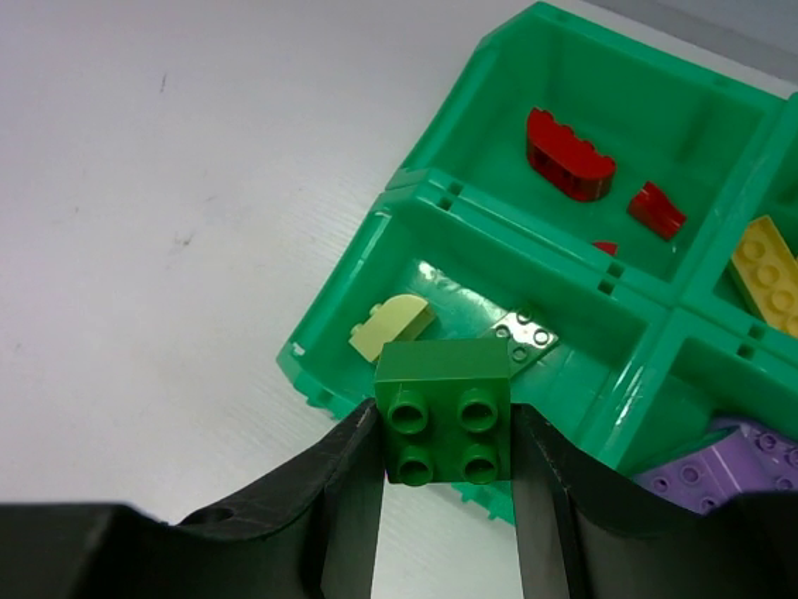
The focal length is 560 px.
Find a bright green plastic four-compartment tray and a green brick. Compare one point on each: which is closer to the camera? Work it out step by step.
Bright green plastic four-compartment tray: pixel (663, 348), depth ≈ 24.4 cm
Green brick: pixel (443, 391), depth ≈ 13.6 cm
Compare the depths: 13.6 < 24.4
Closer: green brick
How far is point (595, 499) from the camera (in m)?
0.081
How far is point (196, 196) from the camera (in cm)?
39.3
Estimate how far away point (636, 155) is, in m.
0.346
